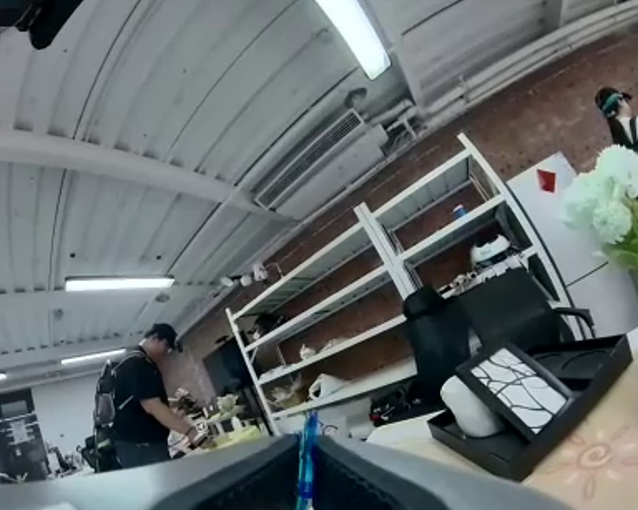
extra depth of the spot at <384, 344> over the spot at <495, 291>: 3.7ft
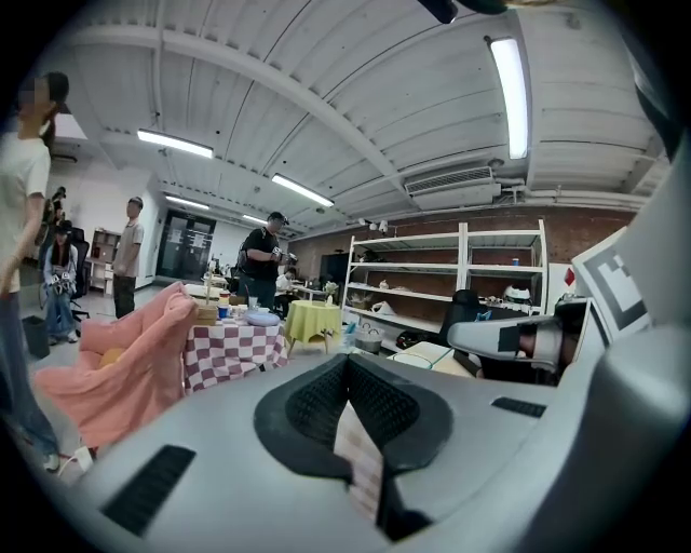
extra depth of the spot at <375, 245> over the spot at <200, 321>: 7.5ft
